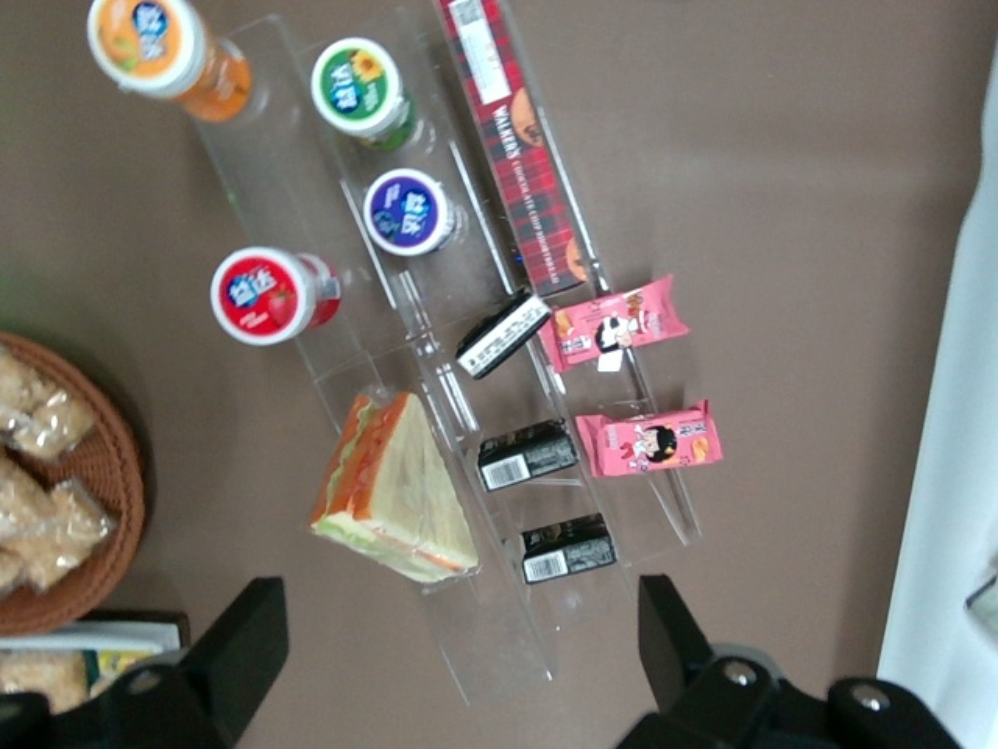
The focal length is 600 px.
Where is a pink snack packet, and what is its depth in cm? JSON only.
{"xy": [680, 437], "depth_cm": 52.3}
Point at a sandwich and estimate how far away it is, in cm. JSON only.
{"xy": [390, 506], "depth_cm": 34.6}
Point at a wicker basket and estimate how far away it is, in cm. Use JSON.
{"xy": [105, 461], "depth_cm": 56.4}
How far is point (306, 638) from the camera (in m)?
0.625
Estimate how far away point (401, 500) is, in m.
0.359
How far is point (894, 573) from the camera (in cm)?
62.3
